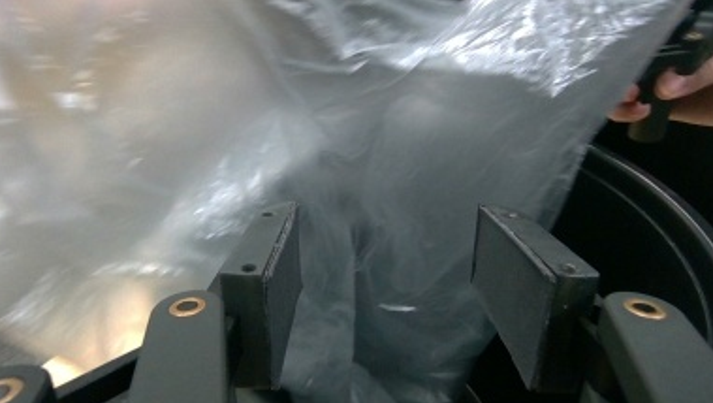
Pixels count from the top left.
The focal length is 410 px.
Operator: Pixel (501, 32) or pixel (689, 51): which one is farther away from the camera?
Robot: pixel (689, 51)
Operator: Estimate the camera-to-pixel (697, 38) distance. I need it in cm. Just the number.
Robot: 21.5
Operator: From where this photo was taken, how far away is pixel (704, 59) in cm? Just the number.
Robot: 22.1
